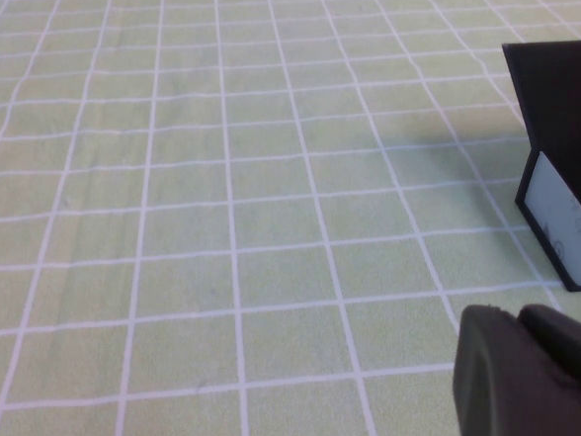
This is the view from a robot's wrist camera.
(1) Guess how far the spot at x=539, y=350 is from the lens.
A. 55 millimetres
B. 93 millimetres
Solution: B
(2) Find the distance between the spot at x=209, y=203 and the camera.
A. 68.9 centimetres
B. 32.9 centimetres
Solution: B
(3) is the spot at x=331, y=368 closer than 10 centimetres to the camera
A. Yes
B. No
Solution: B
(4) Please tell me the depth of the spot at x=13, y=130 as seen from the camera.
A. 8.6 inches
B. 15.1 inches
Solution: B
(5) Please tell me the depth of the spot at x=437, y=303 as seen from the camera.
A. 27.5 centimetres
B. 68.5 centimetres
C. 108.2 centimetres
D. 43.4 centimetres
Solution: A
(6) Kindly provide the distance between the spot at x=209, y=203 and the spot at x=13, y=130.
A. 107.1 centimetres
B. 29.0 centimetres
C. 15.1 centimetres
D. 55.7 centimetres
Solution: C
